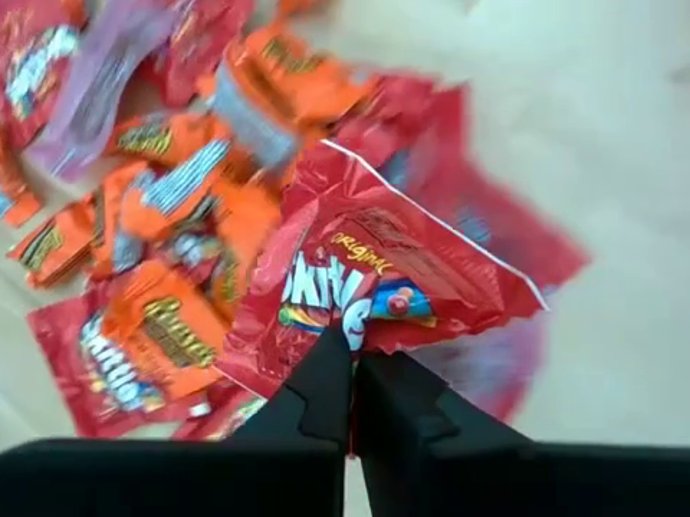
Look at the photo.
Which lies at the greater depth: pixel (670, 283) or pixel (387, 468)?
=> pixel (670, 283)
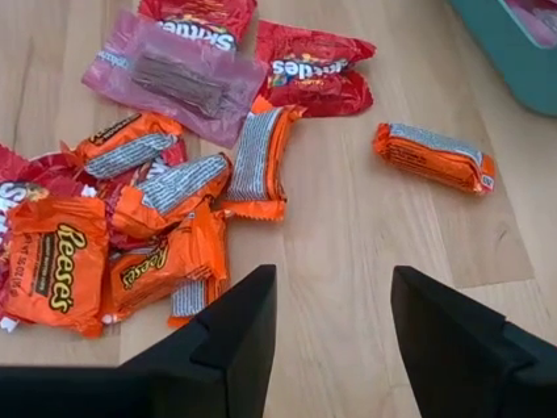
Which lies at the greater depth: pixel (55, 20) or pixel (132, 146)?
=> pixel (55, 20)
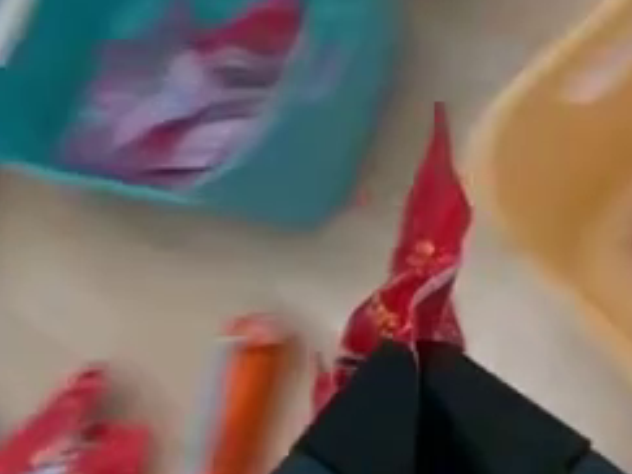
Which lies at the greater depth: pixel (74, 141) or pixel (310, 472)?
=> pixel (74, 141)
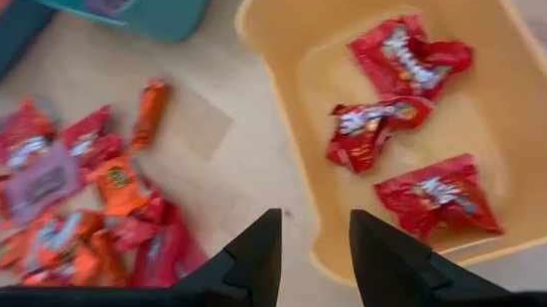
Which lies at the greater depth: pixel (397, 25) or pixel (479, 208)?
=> pixel (397, 25)
